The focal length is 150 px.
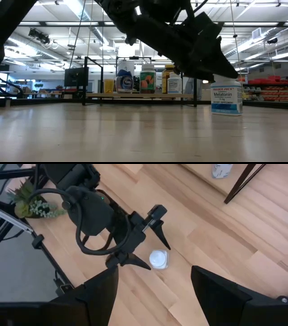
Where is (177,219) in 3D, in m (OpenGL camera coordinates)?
(0.104, 0.079, -0.435)

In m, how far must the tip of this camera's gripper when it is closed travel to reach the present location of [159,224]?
0.215

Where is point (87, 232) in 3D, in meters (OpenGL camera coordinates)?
(-0.087, 0.021, -0.233)

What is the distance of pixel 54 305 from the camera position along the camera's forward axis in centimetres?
4.0

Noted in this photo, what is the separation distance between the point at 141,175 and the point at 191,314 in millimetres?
452

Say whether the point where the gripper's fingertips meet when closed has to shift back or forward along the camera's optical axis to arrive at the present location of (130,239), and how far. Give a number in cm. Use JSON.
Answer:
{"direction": "forward", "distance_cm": 16.1}

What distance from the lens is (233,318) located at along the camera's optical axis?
6.5 centimetres

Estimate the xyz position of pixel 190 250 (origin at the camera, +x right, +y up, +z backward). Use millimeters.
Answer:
(135, -13, -414)

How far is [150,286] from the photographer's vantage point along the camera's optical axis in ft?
1.423

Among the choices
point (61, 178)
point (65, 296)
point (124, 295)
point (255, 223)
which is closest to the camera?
point (65, 296)

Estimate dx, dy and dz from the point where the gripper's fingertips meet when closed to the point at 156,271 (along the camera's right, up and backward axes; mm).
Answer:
(29, -57, -326)

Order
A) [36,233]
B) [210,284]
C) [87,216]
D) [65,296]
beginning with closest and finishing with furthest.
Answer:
[65,296] → [210,284] → [87,216] → [36,233]

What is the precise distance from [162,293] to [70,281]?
0.328 meters

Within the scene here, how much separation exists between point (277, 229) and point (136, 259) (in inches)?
14.12

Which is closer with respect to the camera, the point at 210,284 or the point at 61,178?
the point at 210,284

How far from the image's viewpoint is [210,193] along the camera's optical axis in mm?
416

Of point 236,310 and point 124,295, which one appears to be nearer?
point 236,310

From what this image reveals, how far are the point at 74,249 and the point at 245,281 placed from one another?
0.536m

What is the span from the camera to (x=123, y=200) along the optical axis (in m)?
0.496

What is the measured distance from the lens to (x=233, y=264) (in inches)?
14.96

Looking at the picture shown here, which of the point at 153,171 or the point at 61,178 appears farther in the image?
the point at 153,171

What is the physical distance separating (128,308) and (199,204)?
0.375 m

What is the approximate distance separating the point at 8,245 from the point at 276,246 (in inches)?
38.24

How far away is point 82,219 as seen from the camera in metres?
0.224

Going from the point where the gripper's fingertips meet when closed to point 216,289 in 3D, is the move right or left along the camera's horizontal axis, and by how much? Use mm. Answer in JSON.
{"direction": "right", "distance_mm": 28}

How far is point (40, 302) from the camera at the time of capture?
3.6 cm

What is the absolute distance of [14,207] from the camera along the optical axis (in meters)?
0.565
